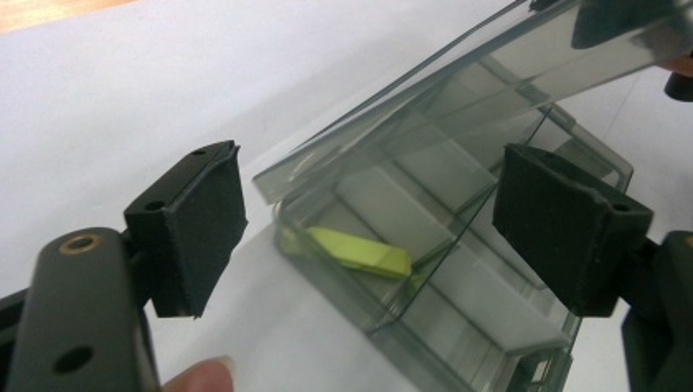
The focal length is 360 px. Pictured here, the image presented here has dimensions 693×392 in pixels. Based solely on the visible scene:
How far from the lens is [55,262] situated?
6.3cm

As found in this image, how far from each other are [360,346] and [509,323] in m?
0.071

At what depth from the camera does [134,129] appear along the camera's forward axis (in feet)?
0.613

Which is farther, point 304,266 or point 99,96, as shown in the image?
point 99,96

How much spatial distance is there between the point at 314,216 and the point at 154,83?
121 millimetres

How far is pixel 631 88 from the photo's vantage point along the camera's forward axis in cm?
38.3

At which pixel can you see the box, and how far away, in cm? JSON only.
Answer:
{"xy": [459, 287], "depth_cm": 17.7}

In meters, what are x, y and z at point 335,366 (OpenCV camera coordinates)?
(-0.005, 0.076, 0.159)

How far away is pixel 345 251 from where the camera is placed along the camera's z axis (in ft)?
0.574

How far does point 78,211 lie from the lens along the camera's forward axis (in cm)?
15.9

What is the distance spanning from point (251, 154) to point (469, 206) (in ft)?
0.417

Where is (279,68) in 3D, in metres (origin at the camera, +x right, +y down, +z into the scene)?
(-0.045, -0.086, 0.241)

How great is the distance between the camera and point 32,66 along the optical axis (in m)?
0.188

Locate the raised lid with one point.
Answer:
(459, 106)

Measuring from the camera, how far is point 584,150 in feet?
0.787

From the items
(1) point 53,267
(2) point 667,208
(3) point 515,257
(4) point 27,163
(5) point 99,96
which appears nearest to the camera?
(1) point 53,267

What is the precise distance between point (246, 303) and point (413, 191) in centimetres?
11.7

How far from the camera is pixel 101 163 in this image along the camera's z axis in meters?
0.173

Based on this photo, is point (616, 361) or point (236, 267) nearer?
point (236, 267)
